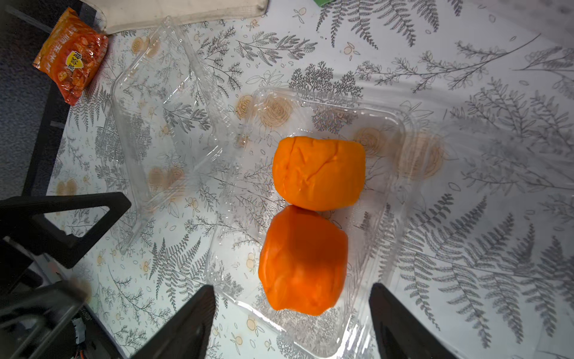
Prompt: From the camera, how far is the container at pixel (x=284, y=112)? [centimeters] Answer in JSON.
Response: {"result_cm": 22.2}

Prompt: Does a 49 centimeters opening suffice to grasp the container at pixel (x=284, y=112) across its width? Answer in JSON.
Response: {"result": true}

